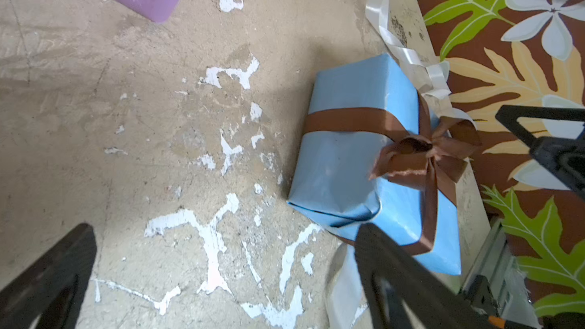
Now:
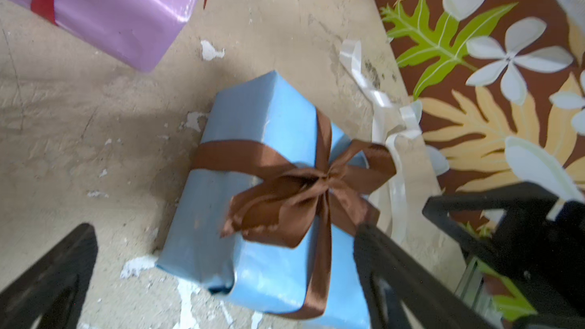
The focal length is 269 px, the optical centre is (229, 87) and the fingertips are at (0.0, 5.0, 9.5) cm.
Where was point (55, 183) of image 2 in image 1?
[70, 139]
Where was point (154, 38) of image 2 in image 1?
out of view
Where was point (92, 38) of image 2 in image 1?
out of view
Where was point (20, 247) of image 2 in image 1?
[38, 204]
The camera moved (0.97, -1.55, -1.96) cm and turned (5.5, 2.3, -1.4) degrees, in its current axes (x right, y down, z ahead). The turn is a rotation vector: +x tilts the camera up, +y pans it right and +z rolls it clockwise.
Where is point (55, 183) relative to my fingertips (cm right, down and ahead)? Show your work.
Same point in image 1: (70, 139)
Lens distortion: small, but non-square pixels can throw off triangulation
Depth by eye ≈ 16.3 cm
Right of the camera ≈ -10.6 cm
Down from the camera ≈ 5.5 cm
From the fingertips = (right, down, depth) - fingertips = (-10.6, 5.5, 16.3) - (0.0, 5.0, 9.5) = (-10.6, 0.5, 6.8) cm
Between the fingers? no
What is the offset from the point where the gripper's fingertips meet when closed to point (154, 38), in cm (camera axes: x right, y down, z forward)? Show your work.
Same point in image 1: out of view, so can't triangulate
Depth by eye ≈ 17.8 cm
Right of the camera ≈ -5.0 cm
Down from the camera ≈ -3.0 cm
From the fingertips = (right, down, depth) - fingertips = (-5.0, -3.0, 17.8) - (0.0, 5.0, 9.5) = (-5.0, -8.0, 8.3) cm
Between the fingers? no
